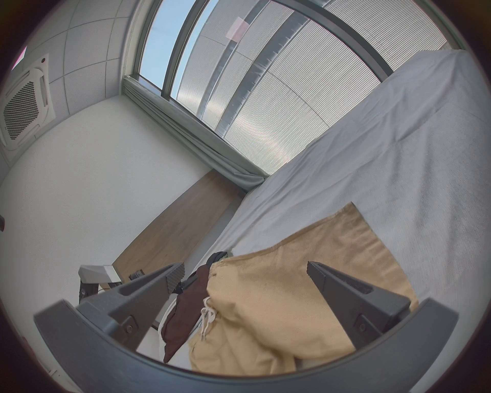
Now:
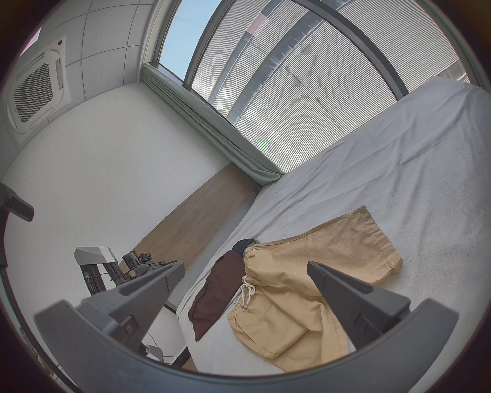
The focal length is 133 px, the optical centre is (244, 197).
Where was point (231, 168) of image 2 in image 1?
[213, 175]
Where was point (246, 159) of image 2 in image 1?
[228, 164]
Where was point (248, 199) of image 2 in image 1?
[233, 206]
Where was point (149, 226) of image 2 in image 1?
[127, 240]
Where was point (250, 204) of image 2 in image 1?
[235, 211]
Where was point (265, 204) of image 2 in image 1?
[246, 211]
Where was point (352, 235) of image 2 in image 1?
[335, 250]
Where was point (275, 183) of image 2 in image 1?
[259, 187]
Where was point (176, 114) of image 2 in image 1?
[156, 124]
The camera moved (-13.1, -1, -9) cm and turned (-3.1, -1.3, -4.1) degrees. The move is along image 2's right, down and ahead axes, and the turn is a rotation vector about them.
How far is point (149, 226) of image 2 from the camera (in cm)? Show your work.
Same point in image 1: (127, 240)
Lens distortion: too large to triangulate
Estimated depth ~ 87.8 cm
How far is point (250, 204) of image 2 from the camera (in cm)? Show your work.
Same point in image 1: (235, 211)
Lens distortion: small
With the camera's turn undone = (235, 211) rotated by (3.1, 1.3, 4.1) degrees = (237, 203)
Parallax in x = 237 - 250 = -13 px
Pixels from centre = 237 - 244 = -7 px
Depth = (focal length * move right - pixels from centre * move ahead) / parallax = (133 * (-13.1) - (-7) * (-9)) / (-13) = (-1742.3 - 63) / (-13) = -1805.3 / (-13) = 138.9 cm
